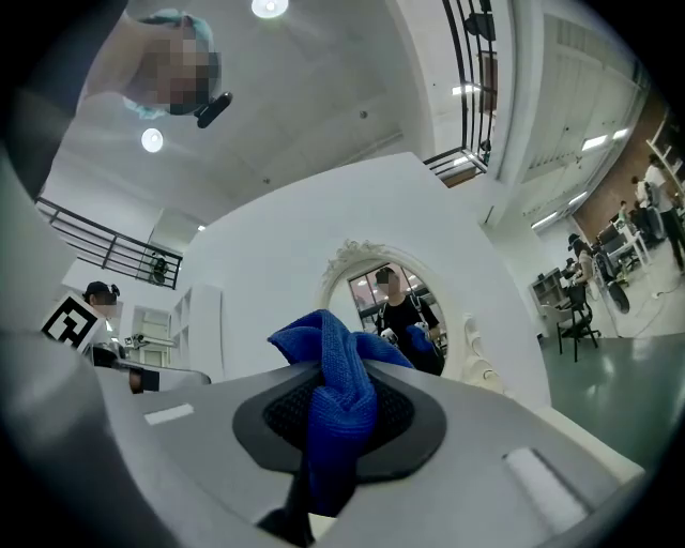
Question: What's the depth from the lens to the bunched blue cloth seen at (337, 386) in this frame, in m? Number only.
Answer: 0.076

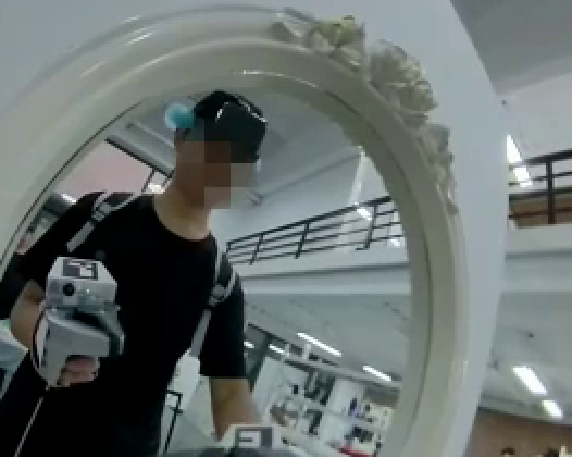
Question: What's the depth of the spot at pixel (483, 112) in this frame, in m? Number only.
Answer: 0.713

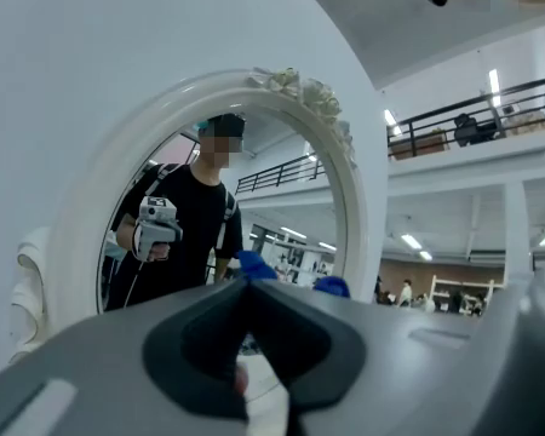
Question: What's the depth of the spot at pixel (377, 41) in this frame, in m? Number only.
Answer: 2.452

